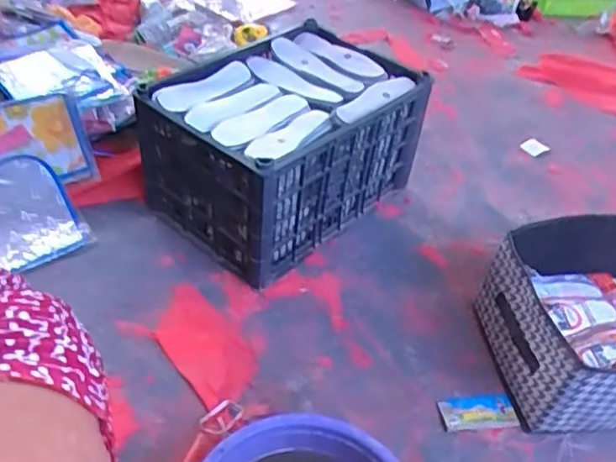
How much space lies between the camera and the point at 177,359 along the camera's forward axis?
3.358 feet

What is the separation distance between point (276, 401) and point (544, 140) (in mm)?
1055

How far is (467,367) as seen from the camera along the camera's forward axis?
105.3 cm

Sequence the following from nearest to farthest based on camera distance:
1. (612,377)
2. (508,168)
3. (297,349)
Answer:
(612,377)
(297,349)
(508,168)

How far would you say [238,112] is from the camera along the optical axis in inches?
44.75

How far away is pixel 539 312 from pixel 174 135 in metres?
0.74

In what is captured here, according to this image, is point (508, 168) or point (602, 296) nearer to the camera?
point (602, 296)

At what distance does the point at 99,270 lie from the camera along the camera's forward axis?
121.3cm

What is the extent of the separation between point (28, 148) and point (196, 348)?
0.65m

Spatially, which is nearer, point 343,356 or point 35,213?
point 343,356

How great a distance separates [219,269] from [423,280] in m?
0.41

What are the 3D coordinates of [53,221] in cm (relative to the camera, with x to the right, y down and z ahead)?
(-52.7, -2.0, 127.2)

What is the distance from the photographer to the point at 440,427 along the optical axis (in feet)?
3.18

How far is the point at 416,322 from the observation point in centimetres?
116.6

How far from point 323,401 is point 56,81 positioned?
1019 mm

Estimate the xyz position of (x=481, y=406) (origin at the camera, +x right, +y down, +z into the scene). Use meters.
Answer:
(0.282, 0.284, 0.997)

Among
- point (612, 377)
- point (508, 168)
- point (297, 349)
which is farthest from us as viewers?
point (508, 168)

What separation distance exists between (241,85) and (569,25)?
146.9 centimetres

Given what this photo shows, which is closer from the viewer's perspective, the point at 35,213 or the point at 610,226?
the point at 610,226

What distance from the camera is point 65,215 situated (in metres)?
1.27

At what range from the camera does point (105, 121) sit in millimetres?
1462

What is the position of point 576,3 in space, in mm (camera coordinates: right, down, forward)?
(989, -836, 2258)

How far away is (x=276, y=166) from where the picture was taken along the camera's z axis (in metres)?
0.98
